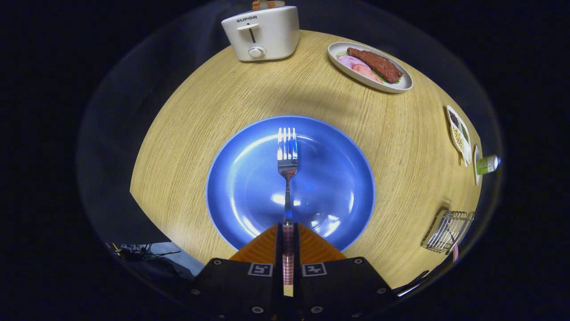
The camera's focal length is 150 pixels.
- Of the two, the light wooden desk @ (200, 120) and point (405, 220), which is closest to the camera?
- point (405, 220)
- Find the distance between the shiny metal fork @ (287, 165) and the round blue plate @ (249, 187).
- roughly 5.9 cm
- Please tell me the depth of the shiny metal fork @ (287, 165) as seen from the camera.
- roughly 16.7 cm
